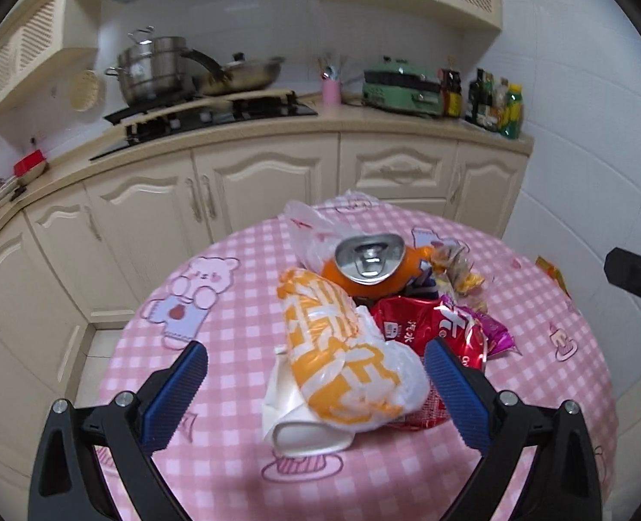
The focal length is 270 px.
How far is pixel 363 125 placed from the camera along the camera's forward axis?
0.663 metres

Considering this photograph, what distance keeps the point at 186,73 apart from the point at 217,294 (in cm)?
97.0

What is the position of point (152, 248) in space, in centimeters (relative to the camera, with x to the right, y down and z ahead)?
(-56.6, -4.4, 76.8)

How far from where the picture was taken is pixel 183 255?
812mm

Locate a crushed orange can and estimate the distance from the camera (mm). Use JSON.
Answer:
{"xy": [373, 266], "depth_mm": 170}

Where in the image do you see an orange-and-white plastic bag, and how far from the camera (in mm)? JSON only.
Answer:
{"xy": [339, 358], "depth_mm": 114}

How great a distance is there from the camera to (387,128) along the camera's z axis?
675mm

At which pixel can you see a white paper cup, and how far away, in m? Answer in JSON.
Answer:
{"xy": [309, 436], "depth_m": 0.134}

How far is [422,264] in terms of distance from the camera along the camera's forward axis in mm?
170

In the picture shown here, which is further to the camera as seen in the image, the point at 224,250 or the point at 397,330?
the point at 224,250

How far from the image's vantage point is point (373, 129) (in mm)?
672

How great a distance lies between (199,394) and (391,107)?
0.946m

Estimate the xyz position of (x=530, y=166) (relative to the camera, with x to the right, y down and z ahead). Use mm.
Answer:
(870, -397, 794)

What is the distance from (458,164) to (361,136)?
0.371 metres

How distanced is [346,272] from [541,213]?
1087 millimetres

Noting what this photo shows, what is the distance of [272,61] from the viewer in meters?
0.684

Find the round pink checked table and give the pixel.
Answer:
[540, 370]

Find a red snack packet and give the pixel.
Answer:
(434, 332)

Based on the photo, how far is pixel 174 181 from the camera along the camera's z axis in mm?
655

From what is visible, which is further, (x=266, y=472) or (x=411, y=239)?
(x=411, y=239)

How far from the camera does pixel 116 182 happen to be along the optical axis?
602mm

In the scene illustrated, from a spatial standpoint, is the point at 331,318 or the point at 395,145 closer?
the point at 331,318
